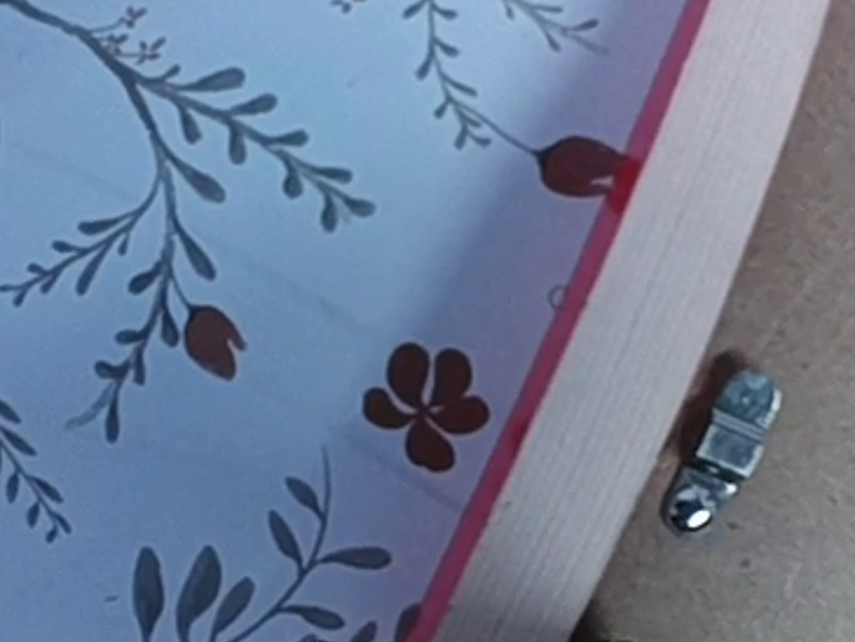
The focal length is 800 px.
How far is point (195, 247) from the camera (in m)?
0.108
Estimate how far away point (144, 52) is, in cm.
10.9
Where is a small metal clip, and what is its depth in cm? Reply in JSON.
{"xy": [732, 448], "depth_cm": 10.3}
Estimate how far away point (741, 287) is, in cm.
10.6
